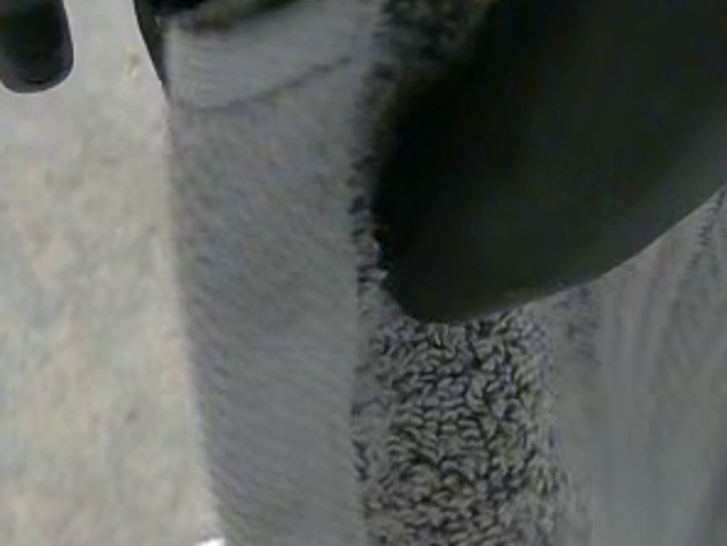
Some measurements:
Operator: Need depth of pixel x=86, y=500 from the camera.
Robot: Depth: 61.3 centimeters.
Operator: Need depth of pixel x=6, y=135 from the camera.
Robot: Depth: 59.4 centimeters.
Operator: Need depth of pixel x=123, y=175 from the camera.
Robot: Depth: 62.2 centimeters.
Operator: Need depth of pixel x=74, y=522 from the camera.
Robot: Depth: 61.0 centimeters.
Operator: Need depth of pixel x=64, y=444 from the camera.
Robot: Depth: 60.8 centimeters.
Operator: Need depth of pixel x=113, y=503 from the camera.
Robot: Depth: 62.0 centimeters.
